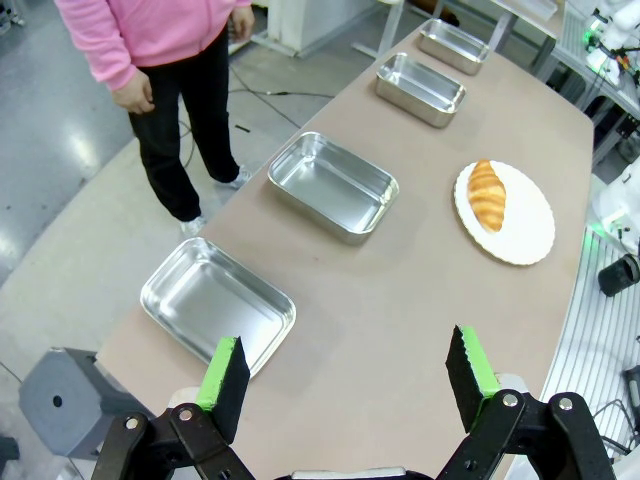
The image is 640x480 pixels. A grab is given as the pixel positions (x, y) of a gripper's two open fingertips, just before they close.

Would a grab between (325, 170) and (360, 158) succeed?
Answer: Yes

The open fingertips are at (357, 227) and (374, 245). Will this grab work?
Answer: Yes

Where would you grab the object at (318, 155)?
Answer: [[360, 222], [379, 240]]

